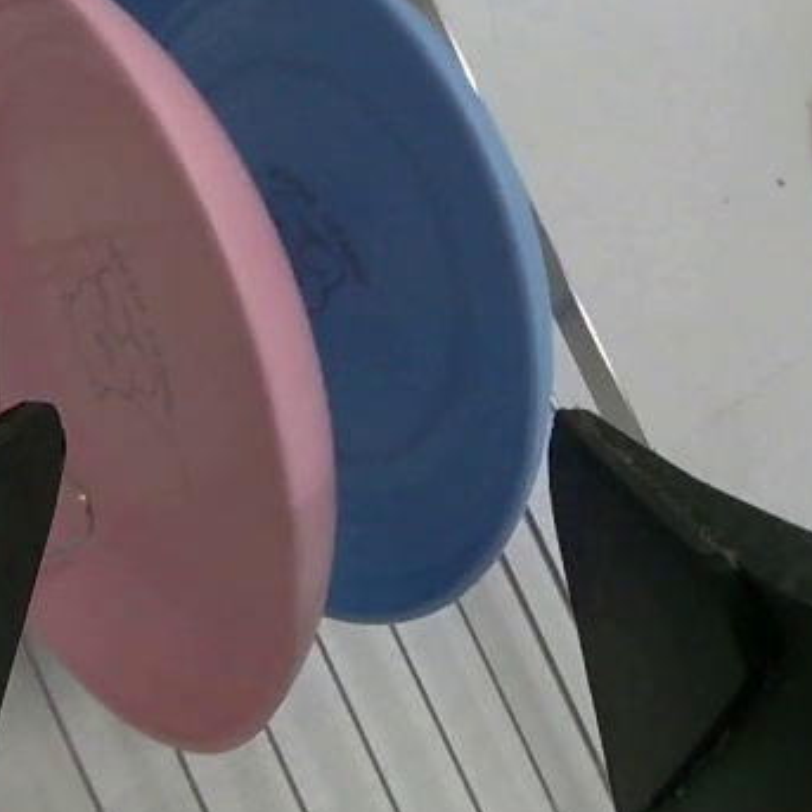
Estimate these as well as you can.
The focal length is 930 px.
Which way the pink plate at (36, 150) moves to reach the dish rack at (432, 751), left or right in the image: right.
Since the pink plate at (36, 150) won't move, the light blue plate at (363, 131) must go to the left in the image to meet it.
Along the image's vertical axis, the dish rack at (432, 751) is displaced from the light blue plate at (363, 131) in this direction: down.
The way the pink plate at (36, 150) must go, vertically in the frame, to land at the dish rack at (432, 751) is down.
